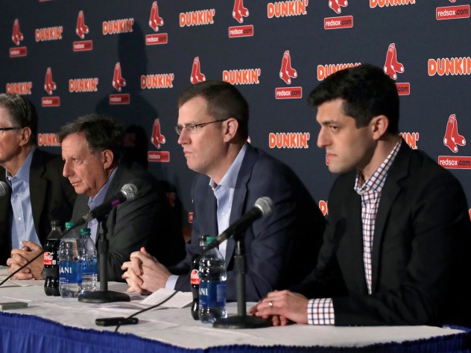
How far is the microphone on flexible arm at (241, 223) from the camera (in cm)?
484.0
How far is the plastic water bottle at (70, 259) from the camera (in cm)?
643.4
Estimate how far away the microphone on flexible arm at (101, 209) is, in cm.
605.5
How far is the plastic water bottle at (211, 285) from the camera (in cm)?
523.0
